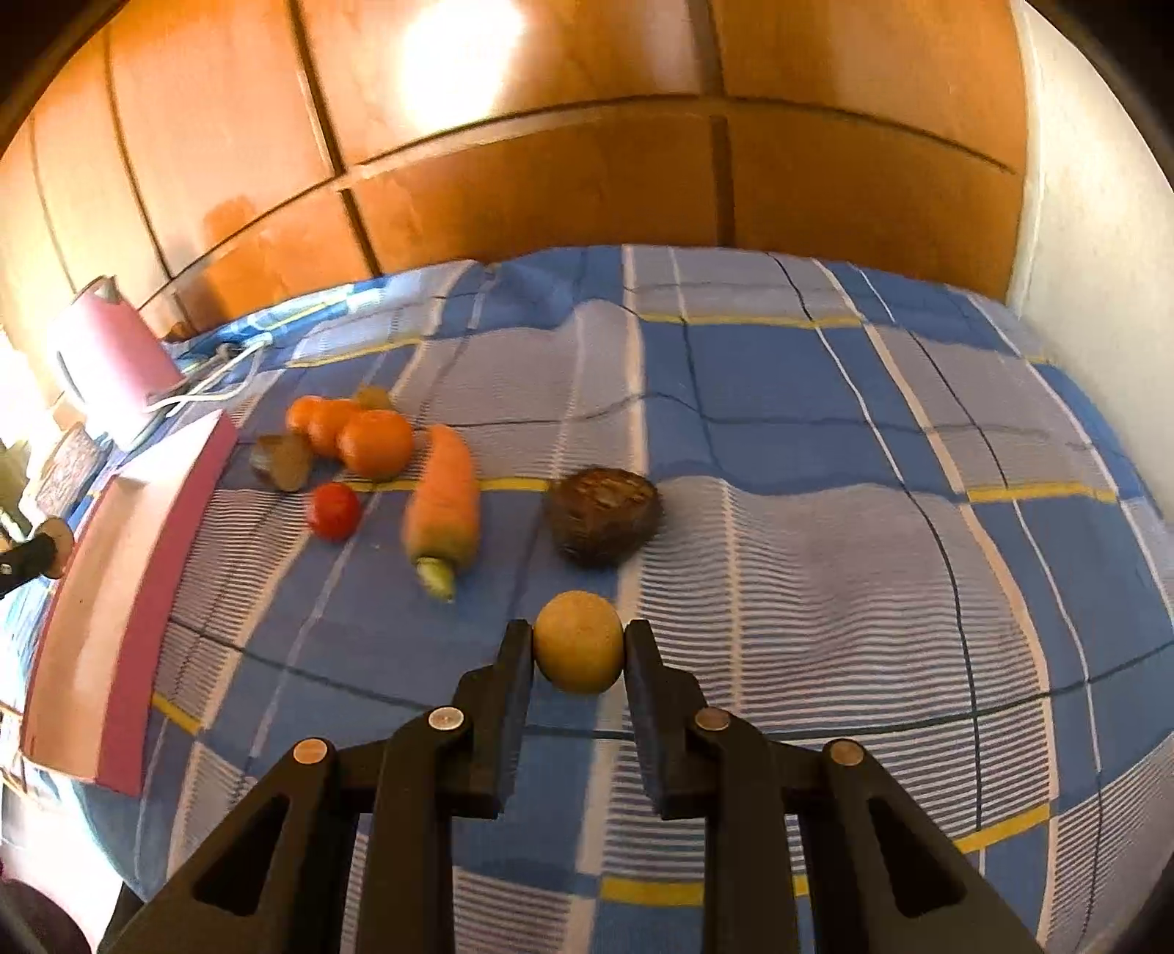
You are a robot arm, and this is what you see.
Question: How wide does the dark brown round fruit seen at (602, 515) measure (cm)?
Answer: 4.3 cm

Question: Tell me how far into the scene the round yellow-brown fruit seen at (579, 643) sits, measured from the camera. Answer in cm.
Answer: 11.0 cm

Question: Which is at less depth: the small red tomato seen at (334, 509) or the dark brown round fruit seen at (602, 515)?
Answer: the dark brown round fruit

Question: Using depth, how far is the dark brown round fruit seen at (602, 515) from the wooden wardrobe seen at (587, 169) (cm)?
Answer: 37.3 cm

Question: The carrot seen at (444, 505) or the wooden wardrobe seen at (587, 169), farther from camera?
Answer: the wooden wardrobe

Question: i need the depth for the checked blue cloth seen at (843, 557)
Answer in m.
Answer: 0.152 m

